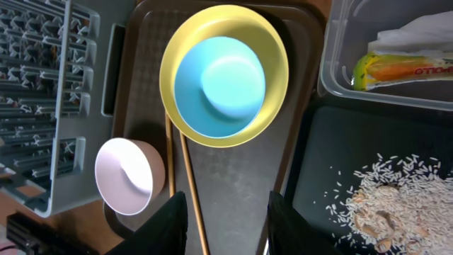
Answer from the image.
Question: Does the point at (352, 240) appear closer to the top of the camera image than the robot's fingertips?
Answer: No.

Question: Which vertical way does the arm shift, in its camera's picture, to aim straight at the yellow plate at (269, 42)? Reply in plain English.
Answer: It's up.

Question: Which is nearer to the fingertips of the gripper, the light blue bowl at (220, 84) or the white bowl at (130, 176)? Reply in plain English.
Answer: Nearer: the light blue bowl

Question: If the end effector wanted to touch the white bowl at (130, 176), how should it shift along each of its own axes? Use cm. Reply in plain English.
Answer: Using the gripper's own axes, the move from the fingertips to the white bowl at (130, 176) is 16.4 centimetres left, 17.2 centimetres down and 25.3 centimetres forward.

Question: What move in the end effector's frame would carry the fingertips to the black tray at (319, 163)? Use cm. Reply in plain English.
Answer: Shift 11.5 centimetres right, 8.6 centimetres down and 16.5 centimetres forward.

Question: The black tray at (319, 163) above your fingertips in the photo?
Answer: Yes.

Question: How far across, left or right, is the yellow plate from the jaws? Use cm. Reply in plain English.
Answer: It's 5.4 centimetres right.

